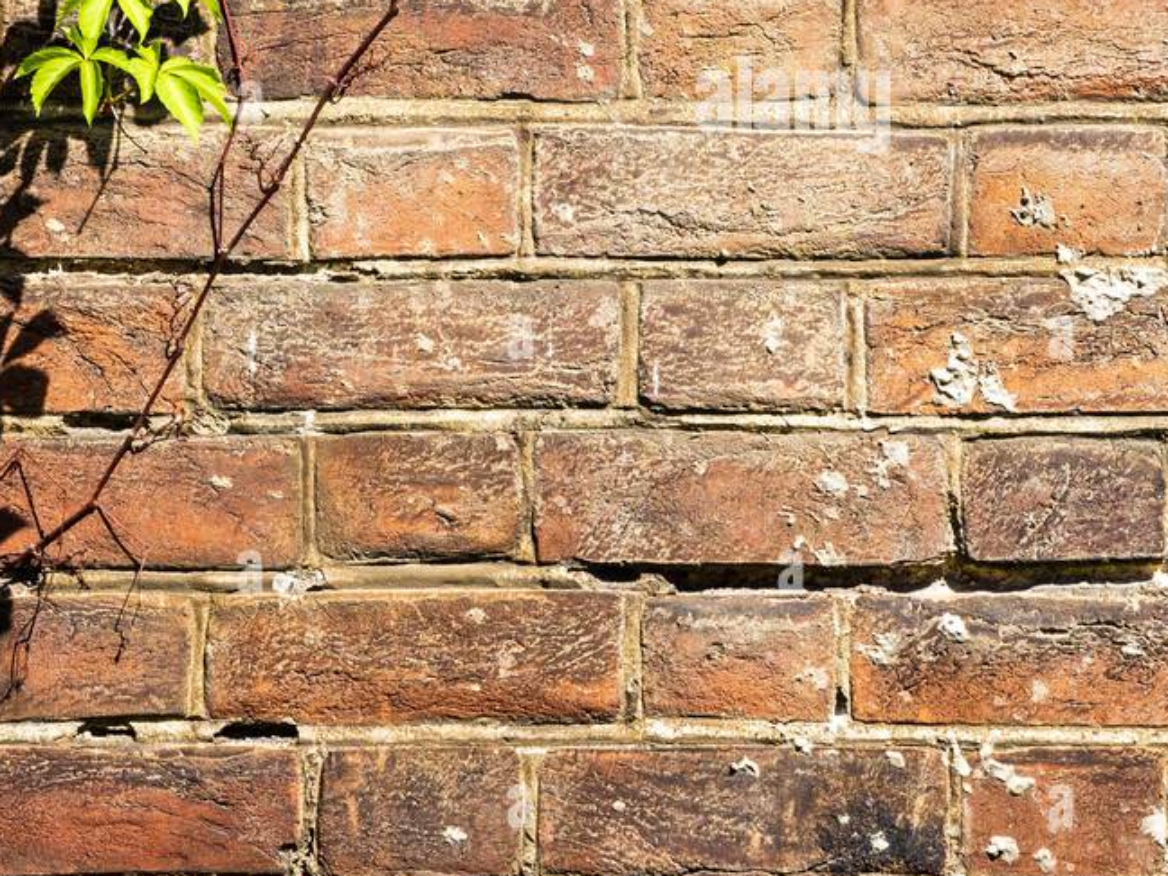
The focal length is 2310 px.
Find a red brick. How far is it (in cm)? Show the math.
Location: (739, 195)
Opposite edges: (534, 190), (947, 195)
Size in pixels = sqrt((947 - 534)^2 + (195 - 190)^2) = 413 px
Real size: about 24.9 cm
Distance = focal length * real size / size in pixels = 2310 * 24.9 / 413 = 139.3 cm
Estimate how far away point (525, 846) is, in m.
1.389
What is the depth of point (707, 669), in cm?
139.2
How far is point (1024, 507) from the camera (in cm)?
139.6
